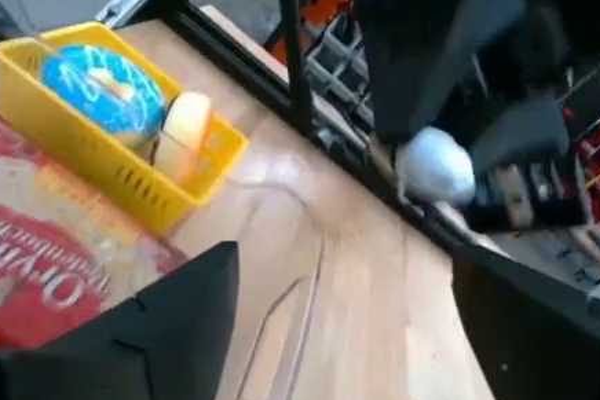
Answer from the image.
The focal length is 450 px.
Suppose a sound pulse were emitted from the camera. Which would it hit later, the blue frosted donut or the red popcorn packet near [13, 248]?
=> the blue frosted donut
If a robot cleared objects in order of distance from the camera, nearest first, would the red popcorn packet near [13, 248] be cleared before the blue frosted donut?
=> yes
Suppose the red popcorn packet near [13, 248] leans over sideways onto the blue frosted donut. Which side of the red popcorn packet near [13, 248] should be propped, right or left, camera's view?
=> right
Which arrow key, right or left, moves a cursor on this image from the red popcorn packet near [13, 248] toward the blue frosted donut?
=> right
If pixel rows were numbered from the bottom of the photo upward, which of the blue frosted donut or the red popcorn packet near [13, 248] would sit on a lower-numbered row?
=> the red popcorn packet
